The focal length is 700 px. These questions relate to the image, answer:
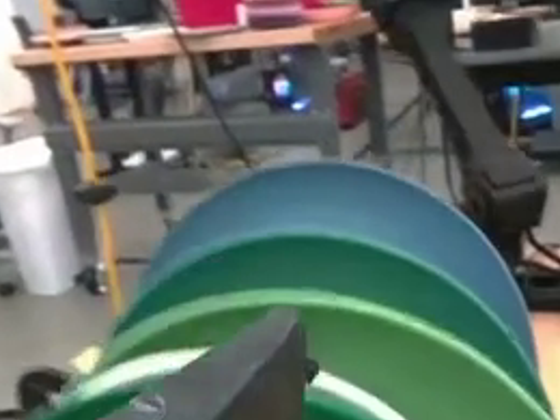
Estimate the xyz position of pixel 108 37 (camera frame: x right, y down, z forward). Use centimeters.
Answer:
(-62.1, -64.4, 277.4)

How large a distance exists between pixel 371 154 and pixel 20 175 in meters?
1.390

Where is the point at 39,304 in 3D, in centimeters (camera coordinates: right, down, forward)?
(-96.7, 39.3, 309.7)

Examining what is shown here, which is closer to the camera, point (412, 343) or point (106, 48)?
point (412, 343)

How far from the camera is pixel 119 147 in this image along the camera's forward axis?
9.270 ft

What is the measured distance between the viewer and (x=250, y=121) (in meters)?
2.535

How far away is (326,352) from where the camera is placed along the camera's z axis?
10.27 inches

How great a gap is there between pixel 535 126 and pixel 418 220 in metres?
3.795

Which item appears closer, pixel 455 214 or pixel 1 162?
pixel 455 214

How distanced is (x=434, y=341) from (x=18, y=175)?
2906mm

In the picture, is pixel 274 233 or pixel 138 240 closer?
pixel 274 233

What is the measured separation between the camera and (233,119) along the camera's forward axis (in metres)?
2.603

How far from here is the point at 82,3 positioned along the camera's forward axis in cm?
439.8

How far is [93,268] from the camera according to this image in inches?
123.47

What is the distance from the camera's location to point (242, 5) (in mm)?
2500

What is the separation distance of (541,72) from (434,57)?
0.456 metres

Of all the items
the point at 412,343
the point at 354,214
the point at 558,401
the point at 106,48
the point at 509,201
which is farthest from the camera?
the point at 106,48

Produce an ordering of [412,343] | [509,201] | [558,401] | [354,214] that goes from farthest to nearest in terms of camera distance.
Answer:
1. [509,201]
2. [558,401]
3. [354,214]
4. [412,343]

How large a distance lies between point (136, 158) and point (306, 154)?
894 millimetres

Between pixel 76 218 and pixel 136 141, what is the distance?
549mm

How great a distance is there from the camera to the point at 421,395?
0.254 meters

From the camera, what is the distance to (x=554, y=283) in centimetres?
75.4

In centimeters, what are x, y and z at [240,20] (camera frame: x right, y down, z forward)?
(-12.9, -66.9, 254.1)
